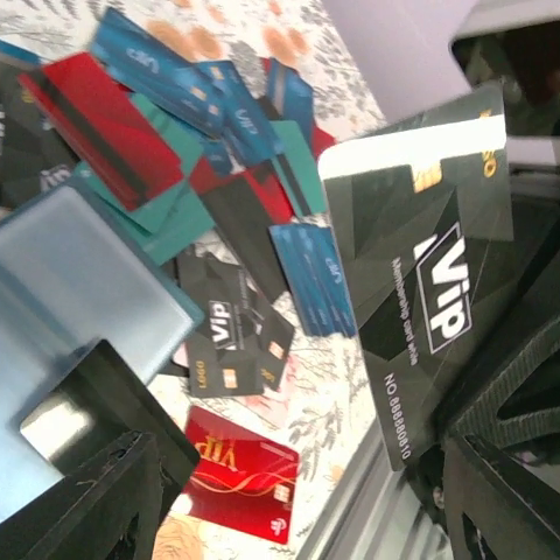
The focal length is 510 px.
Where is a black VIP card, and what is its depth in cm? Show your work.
Location: (222, 343)
Endpoints: (213, 258), (227, 395)
Size in pixels = sqrt((227 - 213)^2 + (395 - 258)^2) = 138 px
Physical size ≈ 8.6 cm
Distance = focal length * physical size / size in pixels = 510 * 8.6 / 138 = 31.8 cm
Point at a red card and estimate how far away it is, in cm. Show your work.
Location: (239, 489)
Endpoints: (223, 526), (252, 432)
Size in pixels = sqrt((252 - 223)^2 + (526 - 432)^2) = 98 px
Physical size ≈ 5.2 cm
Distance = focal length * physical size / size in pixels = 510 * 5.2 / 98 = 27.1 cm
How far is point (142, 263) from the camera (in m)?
0.264
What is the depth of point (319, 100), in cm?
49.9
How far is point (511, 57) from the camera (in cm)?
13.7
